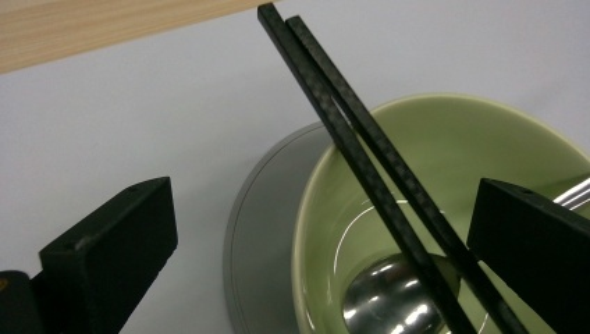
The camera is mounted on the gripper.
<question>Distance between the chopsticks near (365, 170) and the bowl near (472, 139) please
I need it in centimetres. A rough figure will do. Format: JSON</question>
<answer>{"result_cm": 7}</answer>
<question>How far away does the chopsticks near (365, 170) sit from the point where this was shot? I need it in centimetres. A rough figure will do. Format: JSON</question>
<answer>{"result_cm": 8}</answer>
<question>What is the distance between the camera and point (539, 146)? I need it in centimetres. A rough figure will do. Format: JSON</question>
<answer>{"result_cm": 11}</answer>
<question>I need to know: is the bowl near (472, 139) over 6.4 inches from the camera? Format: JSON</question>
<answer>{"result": false}</answer>
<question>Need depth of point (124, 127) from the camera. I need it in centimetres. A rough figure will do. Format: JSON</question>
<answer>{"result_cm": 16}</answer>
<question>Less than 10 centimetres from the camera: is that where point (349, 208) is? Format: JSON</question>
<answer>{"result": false}</answer>
